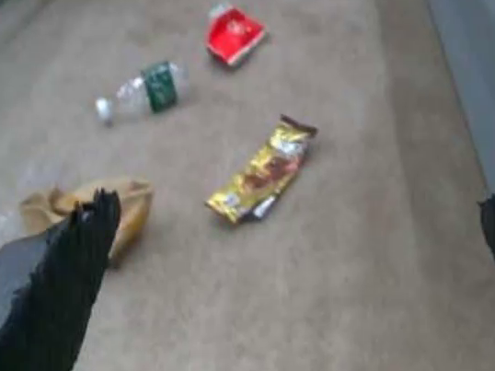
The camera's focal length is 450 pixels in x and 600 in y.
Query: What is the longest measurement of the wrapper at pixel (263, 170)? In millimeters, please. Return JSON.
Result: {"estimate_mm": 200}
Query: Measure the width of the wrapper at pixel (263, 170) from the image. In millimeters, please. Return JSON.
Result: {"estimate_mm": 76}
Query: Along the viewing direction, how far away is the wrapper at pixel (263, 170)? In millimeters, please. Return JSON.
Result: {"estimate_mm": 713}
